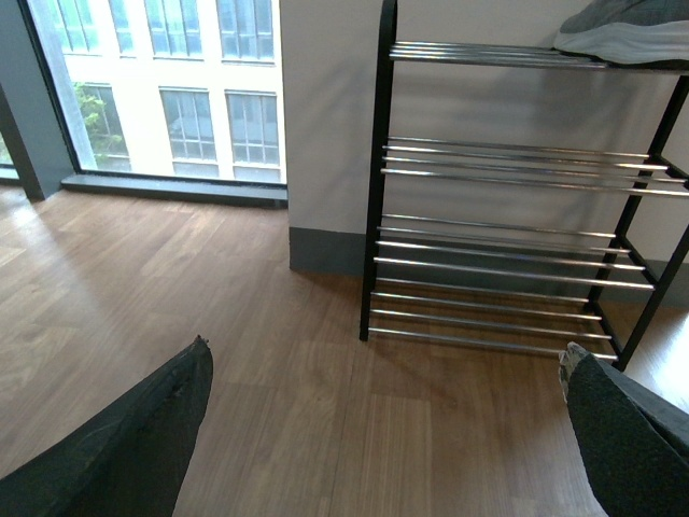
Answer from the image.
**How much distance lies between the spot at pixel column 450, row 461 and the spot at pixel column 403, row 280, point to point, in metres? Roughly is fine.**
0.41 metres

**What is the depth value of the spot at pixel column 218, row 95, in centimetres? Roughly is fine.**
140 centimetres

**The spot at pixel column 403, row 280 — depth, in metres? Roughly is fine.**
0.93 metres

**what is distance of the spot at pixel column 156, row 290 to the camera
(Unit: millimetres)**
961 millimetres

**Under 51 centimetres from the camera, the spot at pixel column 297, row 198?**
nope

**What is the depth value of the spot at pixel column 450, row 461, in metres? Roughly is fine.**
0.62 metres

